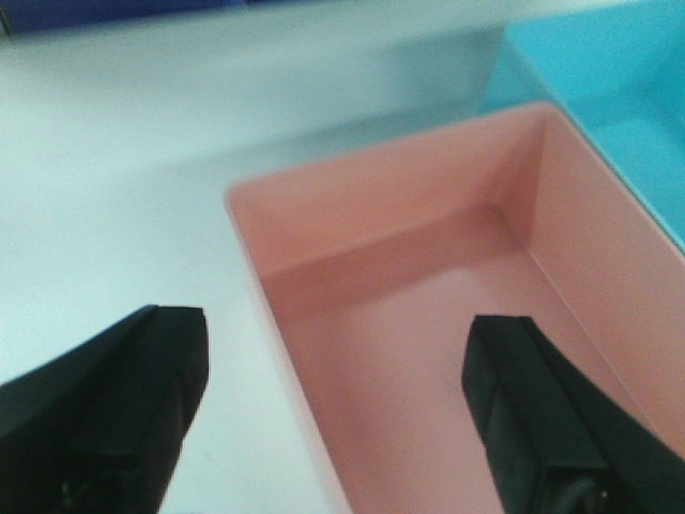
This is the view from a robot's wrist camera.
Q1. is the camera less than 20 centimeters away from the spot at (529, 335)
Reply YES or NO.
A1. YES

